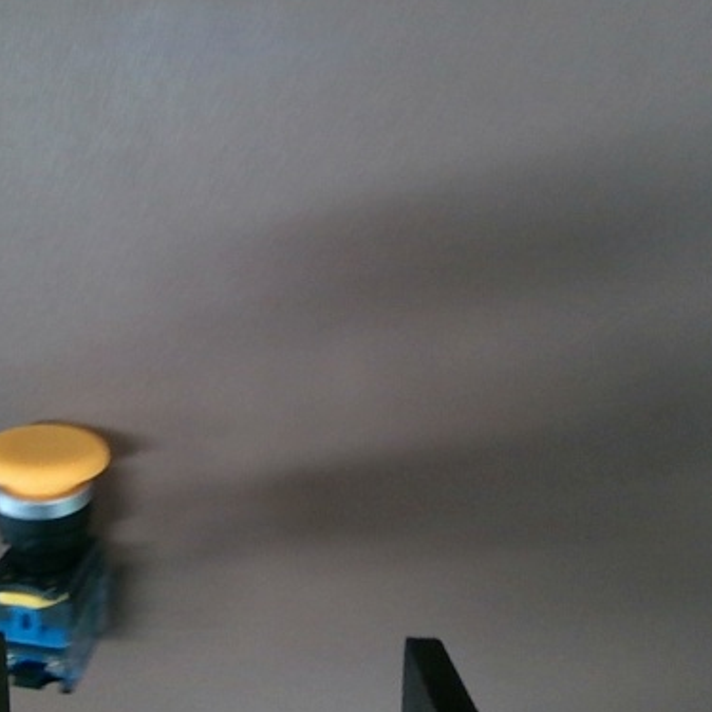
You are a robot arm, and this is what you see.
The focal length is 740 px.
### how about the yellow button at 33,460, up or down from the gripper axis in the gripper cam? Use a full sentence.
Per the wrist feed, pointing the jaws at the yellow button at 33,460 needs a move up.

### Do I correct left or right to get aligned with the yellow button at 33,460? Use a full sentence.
Measured against the claw, the yellow button at 33,460 lies left.

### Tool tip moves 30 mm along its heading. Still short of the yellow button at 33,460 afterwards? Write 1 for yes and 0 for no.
1

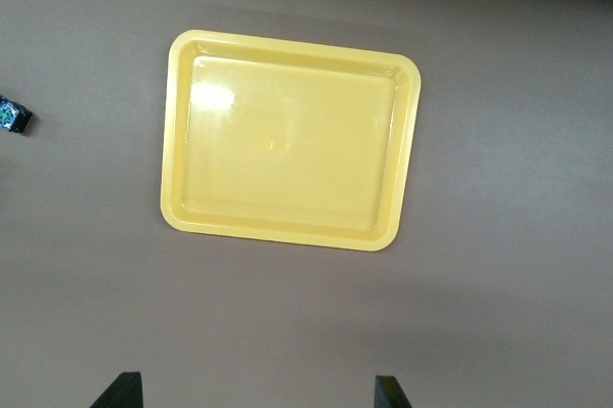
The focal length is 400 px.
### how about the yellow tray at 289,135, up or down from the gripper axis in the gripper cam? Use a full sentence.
Per the wrist feed, pointing the jaws at the yellow tray at 289,135 needs a move up.

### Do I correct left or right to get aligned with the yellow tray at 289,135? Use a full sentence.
Measured against the claw, the yellow tray at 289,135 lies right.

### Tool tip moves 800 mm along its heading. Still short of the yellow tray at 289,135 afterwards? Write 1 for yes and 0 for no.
0

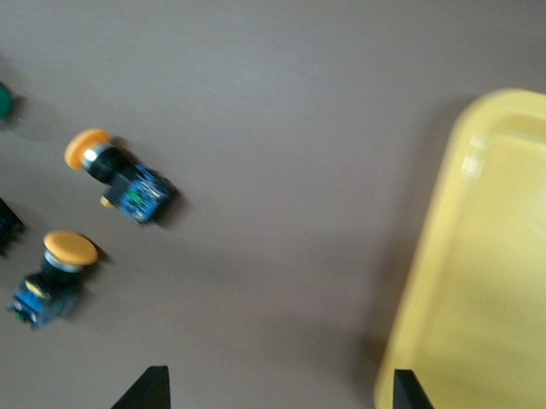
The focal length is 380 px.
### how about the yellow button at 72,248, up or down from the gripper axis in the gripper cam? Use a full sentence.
Per the wrist feed, pointing the jaws at the yellow button at 72,248 needs a move up.

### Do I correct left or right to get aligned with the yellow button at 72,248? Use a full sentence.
Measured against the claw, the yellow button at 72,248 lies left.

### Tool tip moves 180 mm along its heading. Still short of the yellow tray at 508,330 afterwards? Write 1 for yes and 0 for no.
0

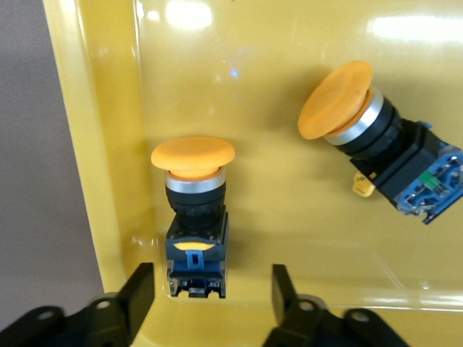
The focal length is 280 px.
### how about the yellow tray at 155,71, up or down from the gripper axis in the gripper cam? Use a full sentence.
Per the wrist feed, pointing the jaws at the yellow tray at 155,71 needs a move up.

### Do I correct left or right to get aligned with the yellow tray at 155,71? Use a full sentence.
Measured against the claw, the yellow tray at 155,71 lies left.

